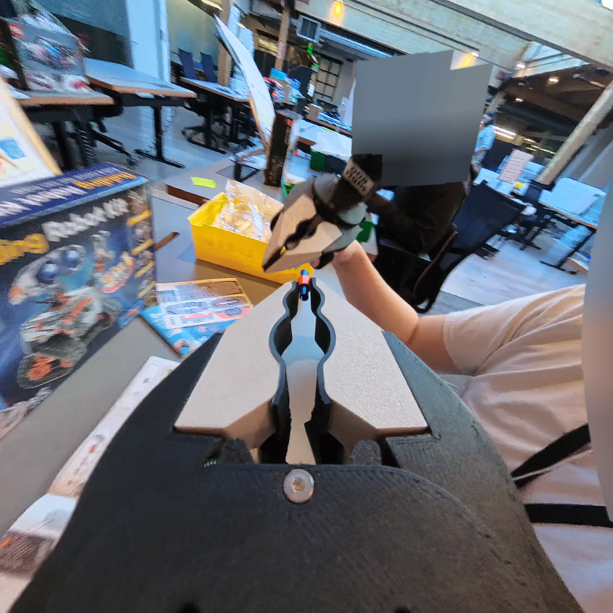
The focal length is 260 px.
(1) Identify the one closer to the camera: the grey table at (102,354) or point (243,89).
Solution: the grey table at (102,354)
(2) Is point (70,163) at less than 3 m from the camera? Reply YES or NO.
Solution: YES
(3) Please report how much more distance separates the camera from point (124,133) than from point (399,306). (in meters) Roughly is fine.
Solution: 3.0 m
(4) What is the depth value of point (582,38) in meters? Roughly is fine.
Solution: 4.1 m
